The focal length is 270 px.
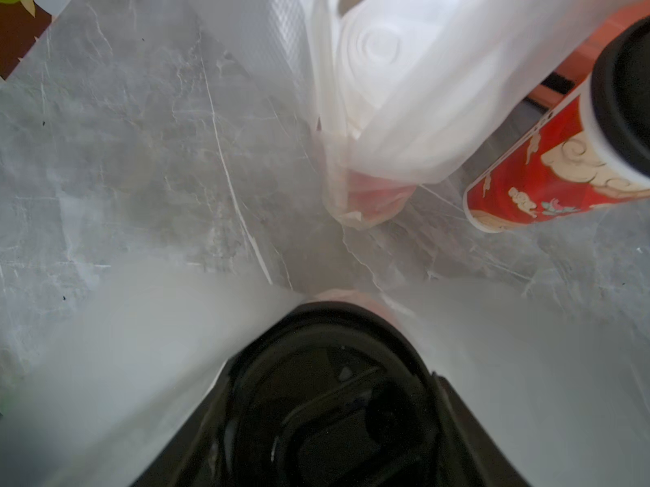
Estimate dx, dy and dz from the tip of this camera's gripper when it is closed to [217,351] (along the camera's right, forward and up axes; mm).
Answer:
(-108, 180, -52)

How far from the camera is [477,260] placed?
29.5 cm

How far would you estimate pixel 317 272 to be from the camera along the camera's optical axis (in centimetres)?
29.0

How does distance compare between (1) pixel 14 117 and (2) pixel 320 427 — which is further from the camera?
(1) pixel 14 117

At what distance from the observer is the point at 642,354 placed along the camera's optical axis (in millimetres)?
281

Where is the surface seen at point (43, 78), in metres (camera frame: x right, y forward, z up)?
(-0.347, 0.325, 0.190)

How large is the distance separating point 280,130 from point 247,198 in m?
0.08

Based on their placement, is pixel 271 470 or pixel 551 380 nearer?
pixel 271 470

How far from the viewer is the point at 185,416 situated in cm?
26.5

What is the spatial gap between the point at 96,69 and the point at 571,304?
595mm

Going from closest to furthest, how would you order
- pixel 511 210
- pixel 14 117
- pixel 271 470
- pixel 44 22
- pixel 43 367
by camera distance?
pixel 271 470, pixel 511 210, pixel 43 367, pixel 14 117, pixel 44 22

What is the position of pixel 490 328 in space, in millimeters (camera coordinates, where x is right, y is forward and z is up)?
(168, 283, -80)

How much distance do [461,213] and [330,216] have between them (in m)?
0.14

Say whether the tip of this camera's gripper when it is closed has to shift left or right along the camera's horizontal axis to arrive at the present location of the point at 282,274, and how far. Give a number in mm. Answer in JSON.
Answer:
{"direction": "left", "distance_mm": 44}

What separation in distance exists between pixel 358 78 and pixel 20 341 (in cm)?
39.9

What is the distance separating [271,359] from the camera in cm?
9.4

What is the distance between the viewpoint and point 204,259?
290mm

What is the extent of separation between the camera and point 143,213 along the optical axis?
0.30 metres

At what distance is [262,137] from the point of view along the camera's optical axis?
12.35 inches

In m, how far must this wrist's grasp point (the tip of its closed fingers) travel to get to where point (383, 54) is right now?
0.14

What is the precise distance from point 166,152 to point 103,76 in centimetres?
12.9

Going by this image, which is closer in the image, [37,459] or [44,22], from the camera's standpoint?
[37,459]

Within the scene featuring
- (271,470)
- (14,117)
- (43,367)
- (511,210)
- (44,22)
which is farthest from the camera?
(44,22)

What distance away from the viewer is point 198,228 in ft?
0.97

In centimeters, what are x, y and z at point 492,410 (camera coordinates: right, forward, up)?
(16.3, 27.1, -15.1)

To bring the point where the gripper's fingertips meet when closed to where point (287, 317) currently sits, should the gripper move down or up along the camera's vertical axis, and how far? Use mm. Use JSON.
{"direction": "up", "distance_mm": 24}

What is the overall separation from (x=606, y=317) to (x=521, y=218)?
15.6cm
